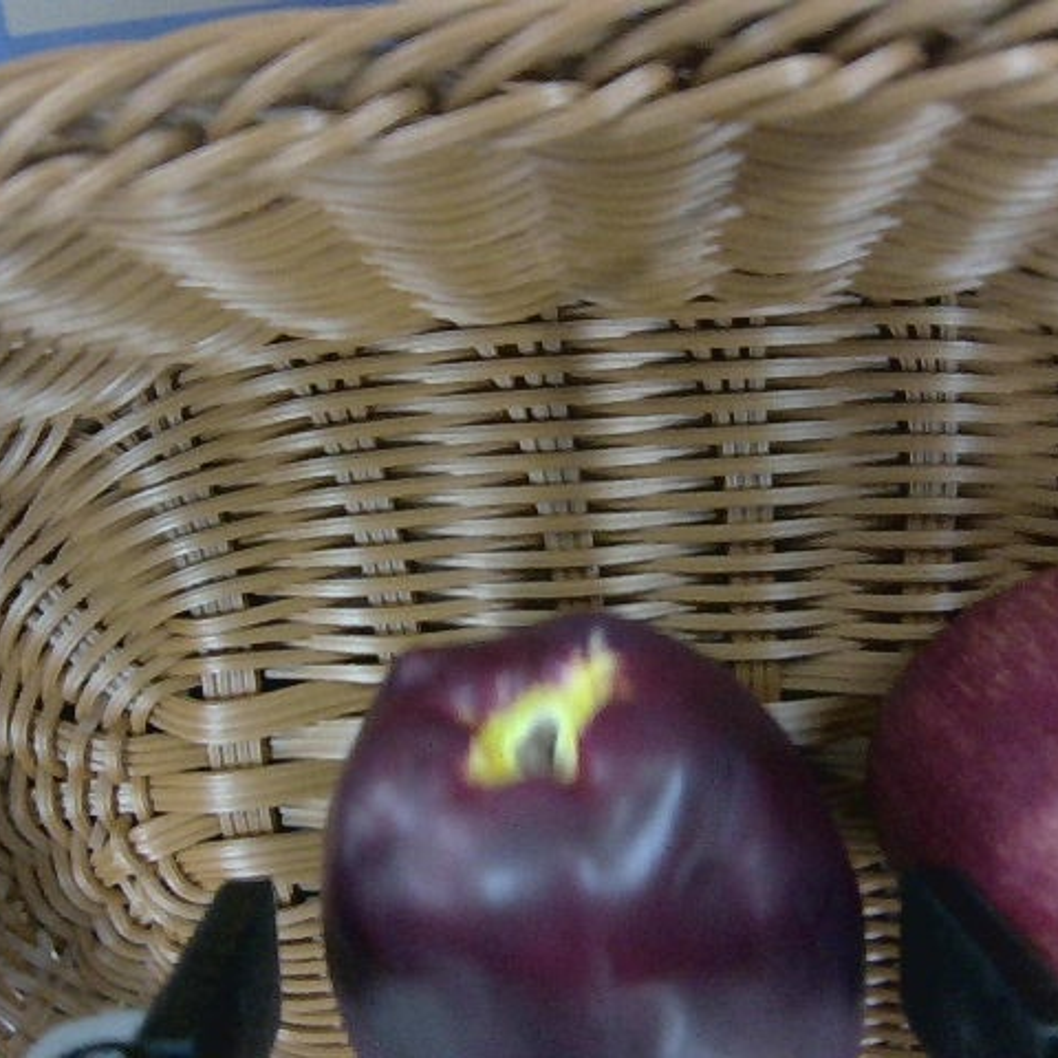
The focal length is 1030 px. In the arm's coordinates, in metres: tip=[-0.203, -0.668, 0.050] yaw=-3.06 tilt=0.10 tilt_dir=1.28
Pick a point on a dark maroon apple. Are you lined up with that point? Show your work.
Dark maroon apple: pixel (591, 882)
Spot straight below the gripper: (582, 897)
Offset right in the image ≈ 0.000 m
Offset up in the image ≈ 0.016 m
Image right, in the arm's axes = (cos(yaw), sin(yaw)) = (cos(-3.06), sin(-3.06)) = (-0.997, -0.082)
Image up, in the arm's axes = (-sin(yaw), cos(yaw)) = (0.082, -0.997)
Move = offset right * image right + offset up * image up = 0.000 * (-0.997, -0.082) + 0.016 * (0.082, -0.997) = (0.001, -0.016) m
New position = tip + move = (-0.203, -0.668) + (0.001, -0.016) = (-0.202, -0.684) m
Length of the move = sqrt(0.001^2 + (-0.016)^2) = 0.016 m
Lined up (within 0.02 m)? 0.016 < 0.02, so yes
